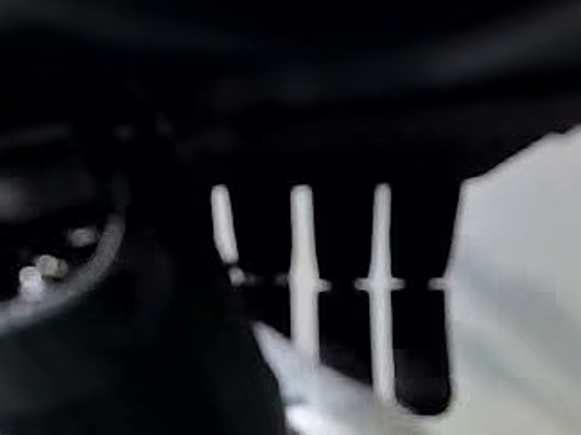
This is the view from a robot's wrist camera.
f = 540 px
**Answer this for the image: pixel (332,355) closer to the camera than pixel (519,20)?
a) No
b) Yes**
a)

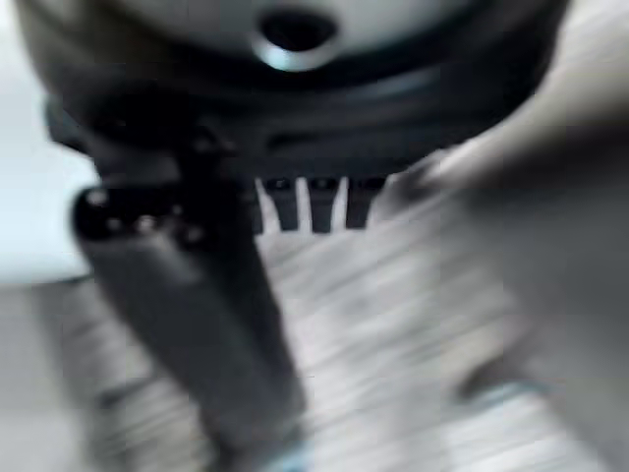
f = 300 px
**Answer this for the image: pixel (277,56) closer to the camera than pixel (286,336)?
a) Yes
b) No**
a)

